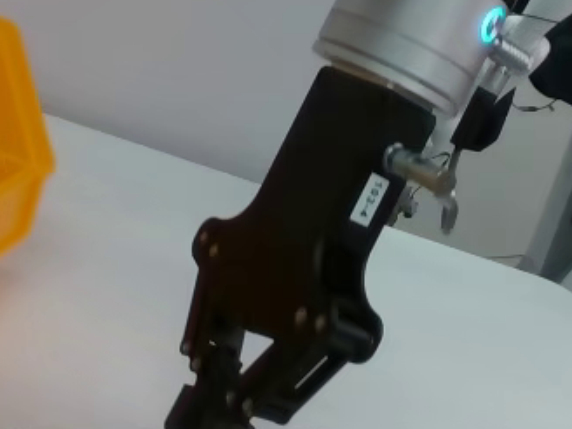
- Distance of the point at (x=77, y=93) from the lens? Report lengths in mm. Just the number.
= 827
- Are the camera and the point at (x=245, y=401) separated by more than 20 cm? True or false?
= true
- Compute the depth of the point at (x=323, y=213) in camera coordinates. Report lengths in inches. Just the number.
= 14.2
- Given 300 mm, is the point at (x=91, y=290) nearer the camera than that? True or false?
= false
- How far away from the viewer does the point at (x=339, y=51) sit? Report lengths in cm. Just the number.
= 35.5
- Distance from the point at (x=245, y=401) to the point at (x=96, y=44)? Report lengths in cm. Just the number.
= 49.4
